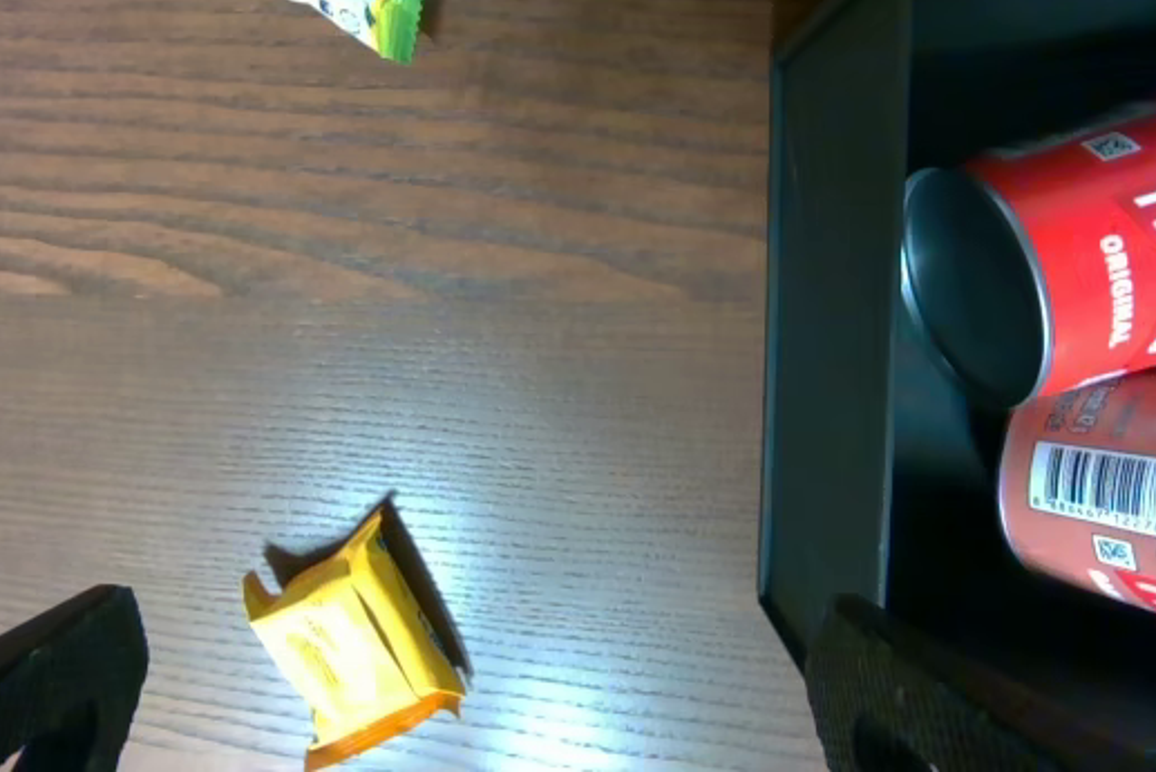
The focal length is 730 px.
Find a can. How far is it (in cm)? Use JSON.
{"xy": [1043, 224], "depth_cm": 16.4}
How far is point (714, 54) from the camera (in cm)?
22.9
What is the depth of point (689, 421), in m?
0.246
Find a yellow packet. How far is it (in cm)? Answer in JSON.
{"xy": [347, 636], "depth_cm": 24.2}
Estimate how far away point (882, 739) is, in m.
0.080
